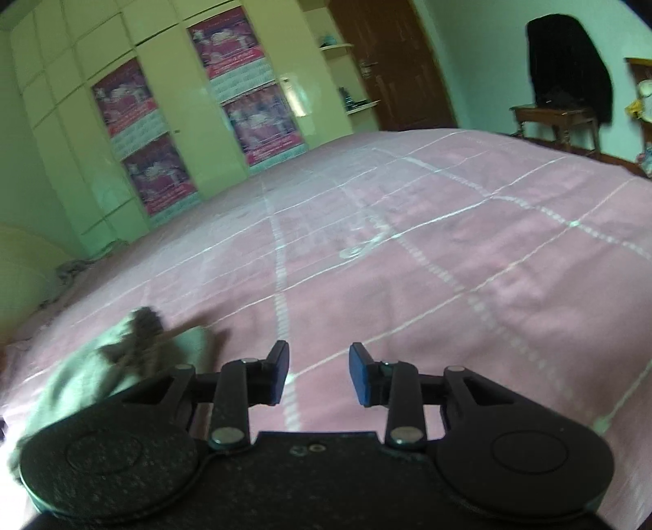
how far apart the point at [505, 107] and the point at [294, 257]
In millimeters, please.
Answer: ~2484 mm
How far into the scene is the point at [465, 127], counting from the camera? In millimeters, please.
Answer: ~2447 mm
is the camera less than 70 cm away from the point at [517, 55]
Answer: No
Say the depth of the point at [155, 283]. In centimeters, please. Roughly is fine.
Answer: ~58 cm
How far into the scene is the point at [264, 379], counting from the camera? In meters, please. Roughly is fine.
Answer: ~0.10 m
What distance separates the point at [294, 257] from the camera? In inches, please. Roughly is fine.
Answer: ~16 in
